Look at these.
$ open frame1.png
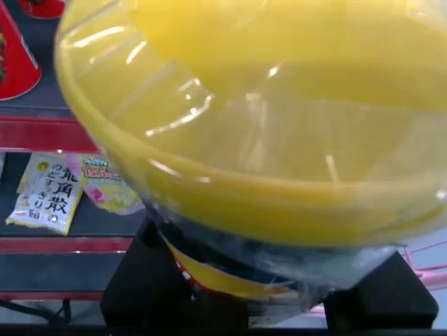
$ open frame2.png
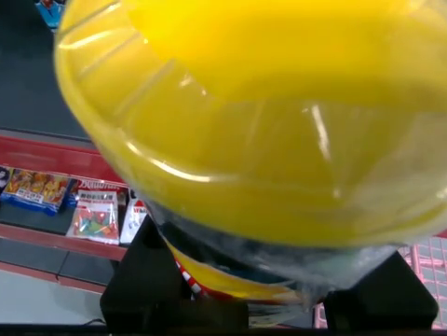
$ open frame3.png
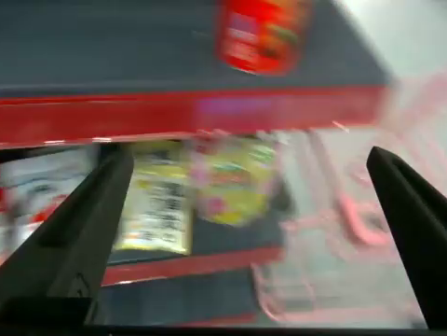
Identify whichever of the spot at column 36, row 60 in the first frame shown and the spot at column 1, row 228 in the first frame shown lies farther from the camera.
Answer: The spot at column 1, row 228 in the first frame shown
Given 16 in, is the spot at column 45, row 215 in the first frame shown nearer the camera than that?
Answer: No
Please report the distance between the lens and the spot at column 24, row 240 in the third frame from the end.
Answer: 26.3 in
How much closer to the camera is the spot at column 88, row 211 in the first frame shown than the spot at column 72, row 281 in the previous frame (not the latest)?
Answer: 14.9 in
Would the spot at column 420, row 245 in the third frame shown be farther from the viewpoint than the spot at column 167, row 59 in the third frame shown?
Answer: No
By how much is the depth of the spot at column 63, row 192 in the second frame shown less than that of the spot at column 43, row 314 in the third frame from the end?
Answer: 10.7 in
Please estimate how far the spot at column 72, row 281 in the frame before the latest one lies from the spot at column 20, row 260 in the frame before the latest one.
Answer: 8.6 in
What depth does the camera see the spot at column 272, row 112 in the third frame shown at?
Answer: 11.5 in
